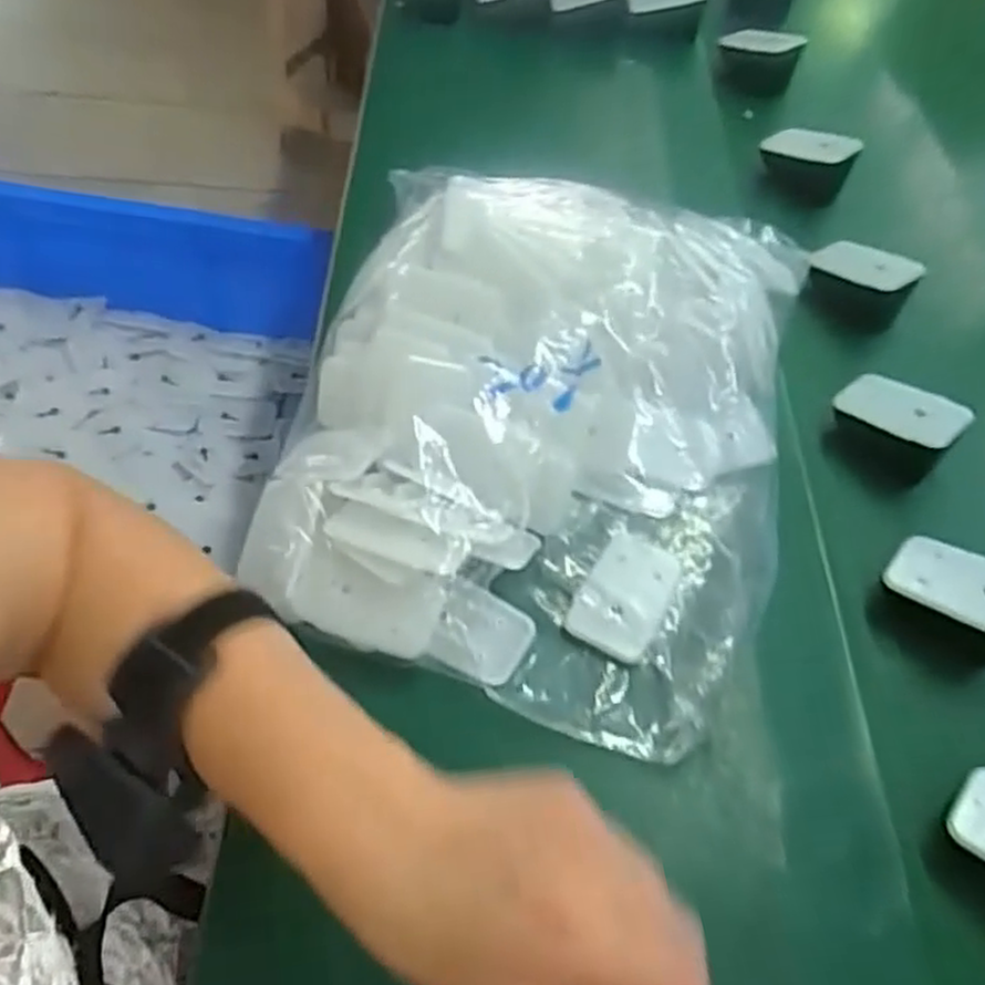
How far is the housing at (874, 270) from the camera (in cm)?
55.3
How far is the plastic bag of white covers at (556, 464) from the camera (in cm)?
44.9
